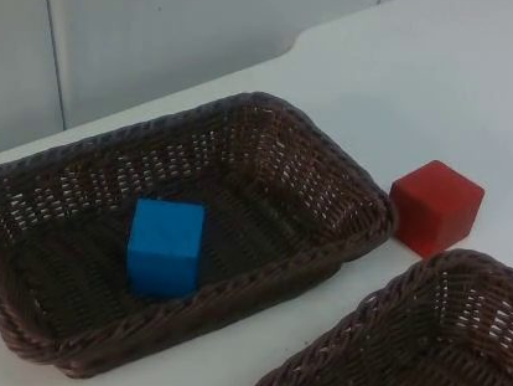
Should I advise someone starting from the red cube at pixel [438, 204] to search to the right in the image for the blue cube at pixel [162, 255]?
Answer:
no
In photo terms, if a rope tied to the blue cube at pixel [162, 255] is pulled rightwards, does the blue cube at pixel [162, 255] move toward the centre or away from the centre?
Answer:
toward the centre
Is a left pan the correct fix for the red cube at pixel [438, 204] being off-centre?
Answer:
no
